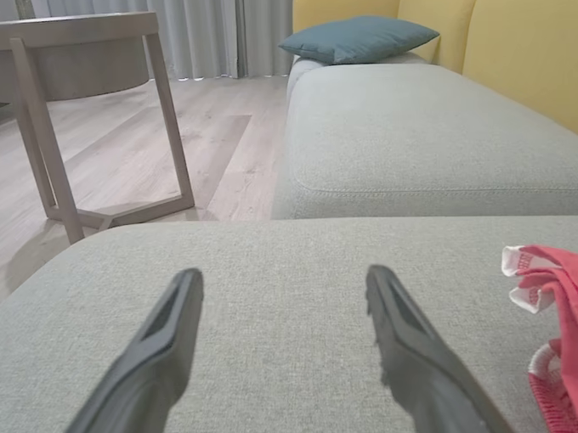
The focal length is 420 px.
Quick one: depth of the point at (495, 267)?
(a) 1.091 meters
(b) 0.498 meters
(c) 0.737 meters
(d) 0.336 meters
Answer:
d
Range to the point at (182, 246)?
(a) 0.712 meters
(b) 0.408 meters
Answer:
b
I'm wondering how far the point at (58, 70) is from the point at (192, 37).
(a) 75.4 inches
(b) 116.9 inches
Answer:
b
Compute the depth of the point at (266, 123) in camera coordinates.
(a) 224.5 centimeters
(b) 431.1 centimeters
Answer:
a
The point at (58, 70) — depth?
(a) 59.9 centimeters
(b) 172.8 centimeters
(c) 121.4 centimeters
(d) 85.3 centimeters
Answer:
d
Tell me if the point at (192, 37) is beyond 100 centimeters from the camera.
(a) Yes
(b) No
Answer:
a
